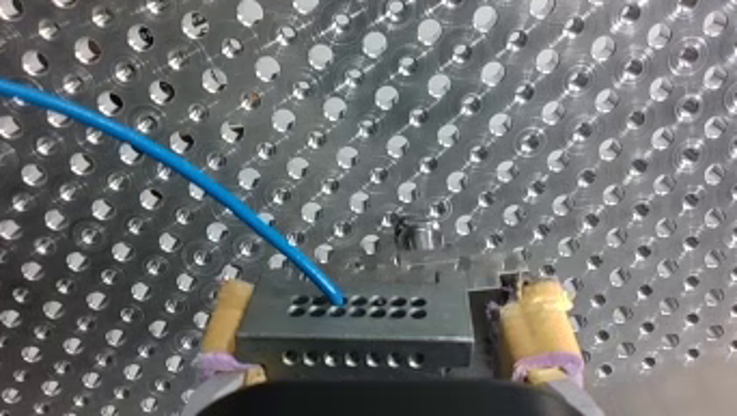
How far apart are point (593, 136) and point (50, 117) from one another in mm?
203

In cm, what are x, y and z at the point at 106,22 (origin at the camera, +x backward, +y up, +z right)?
(-22.9, 6.4, -9.1)

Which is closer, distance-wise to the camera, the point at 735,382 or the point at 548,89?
the point at 548,89

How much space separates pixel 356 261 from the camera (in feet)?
0.89

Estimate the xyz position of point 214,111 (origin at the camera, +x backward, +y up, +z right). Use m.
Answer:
(-0.241, 0.036, -0.057)

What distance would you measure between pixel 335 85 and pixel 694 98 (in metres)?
0.13

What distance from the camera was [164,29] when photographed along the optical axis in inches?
9.01

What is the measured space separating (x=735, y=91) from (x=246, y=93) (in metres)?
0.18

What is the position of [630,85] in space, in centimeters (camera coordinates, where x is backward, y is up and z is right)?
(-23.8, 4.5, 9.7)

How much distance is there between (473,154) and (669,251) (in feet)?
0.31

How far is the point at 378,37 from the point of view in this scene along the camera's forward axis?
23.0 centimetres

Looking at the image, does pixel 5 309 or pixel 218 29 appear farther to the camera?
pixel 5 309

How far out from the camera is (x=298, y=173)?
254mm

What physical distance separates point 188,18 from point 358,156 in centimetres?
7.8

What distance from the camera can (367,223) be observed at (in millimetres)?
262

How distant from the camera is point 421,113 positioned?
242 mm

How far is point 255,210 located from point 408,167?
6.4cm

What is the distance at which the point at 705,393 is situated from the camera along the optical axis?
11.90 inches

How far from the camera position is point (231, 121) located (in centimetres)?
24.3

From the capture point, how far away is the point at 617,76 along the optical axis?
0.24m
